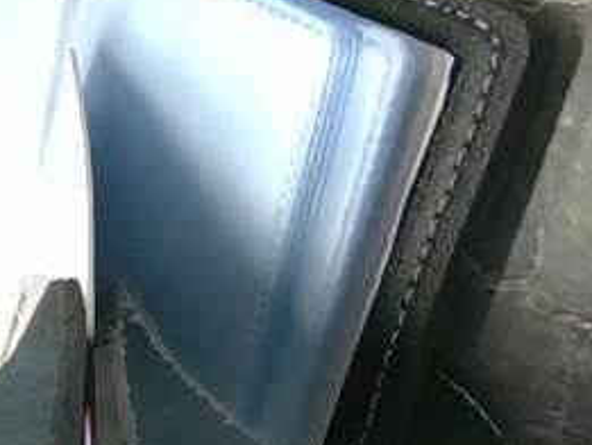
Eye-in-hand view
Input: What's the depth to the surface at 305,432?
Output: 13.1 centimetres
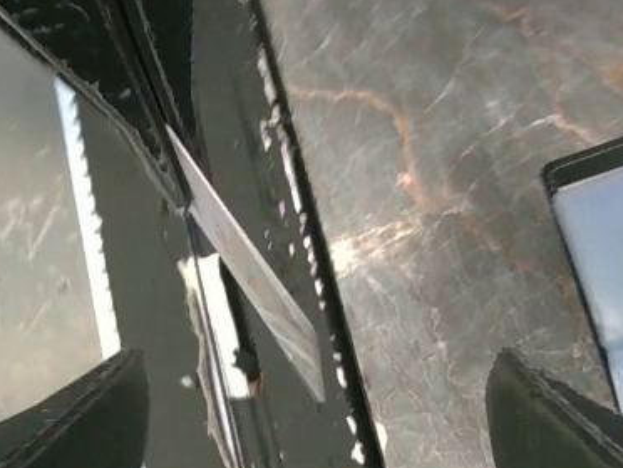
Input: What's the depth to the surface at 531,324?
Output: 28.1 centimetres
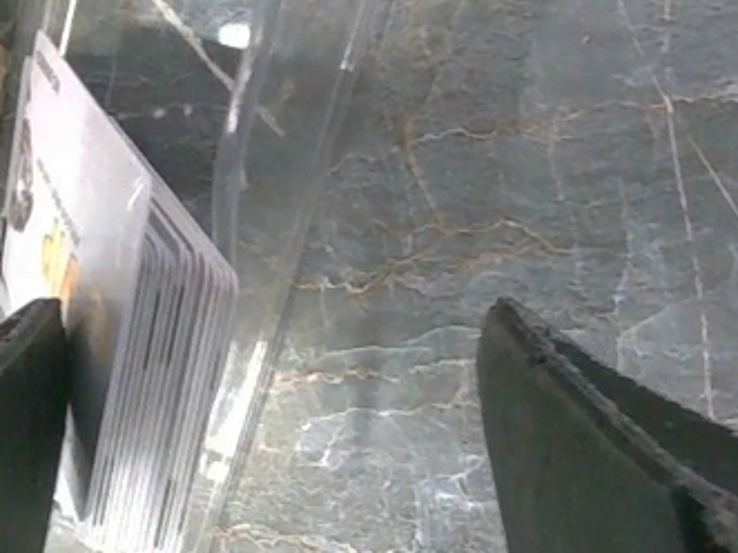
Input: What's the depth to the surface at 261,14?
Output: 19.2 centimetres
